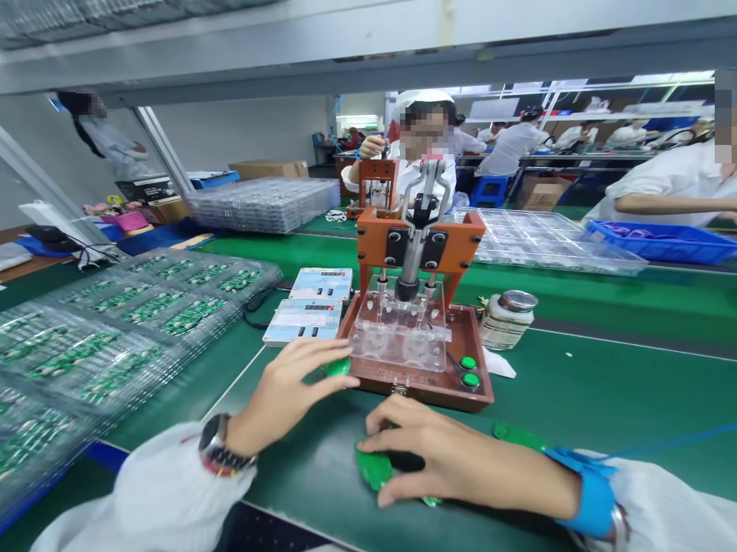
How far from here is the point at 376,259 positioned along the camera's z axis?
0.891ft

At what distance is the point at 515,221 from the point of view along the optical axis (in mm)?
921

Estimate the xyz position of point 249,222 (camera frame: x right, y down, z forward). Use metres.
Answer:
(-0.415, -0.248, 0.806)

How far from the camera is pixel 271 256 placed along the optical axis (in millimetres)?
909

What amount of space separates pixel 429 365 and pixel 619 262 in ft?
2.026

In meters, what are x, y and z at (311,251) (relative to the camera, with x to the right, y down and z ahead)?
(-0.203, -0.116, 0.838)

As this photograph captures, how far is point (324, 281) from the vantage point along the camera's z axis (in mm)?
500

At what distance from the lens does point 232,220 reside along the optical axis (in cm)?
82.3

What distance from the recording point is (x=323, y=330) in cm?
38.8

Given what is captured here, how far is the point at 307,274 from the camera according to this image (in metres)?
0.520

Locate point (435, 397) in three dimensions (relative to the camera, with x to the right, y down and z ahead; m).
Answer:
(0.083, 0.202, 0.311)

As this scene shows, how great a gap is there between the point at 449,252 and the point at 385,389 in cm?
22.4

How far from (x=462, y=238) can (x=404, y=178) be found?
1002 mm

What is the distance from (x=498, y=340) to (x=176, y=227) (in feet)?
3.739

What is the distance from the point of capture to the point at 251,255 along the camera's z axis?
3.044 ft

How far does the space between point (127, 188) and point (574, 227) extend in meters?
1.578

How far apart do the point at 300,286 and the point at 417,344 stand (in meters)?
0.283

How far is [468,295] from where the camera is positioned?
0.526 metres
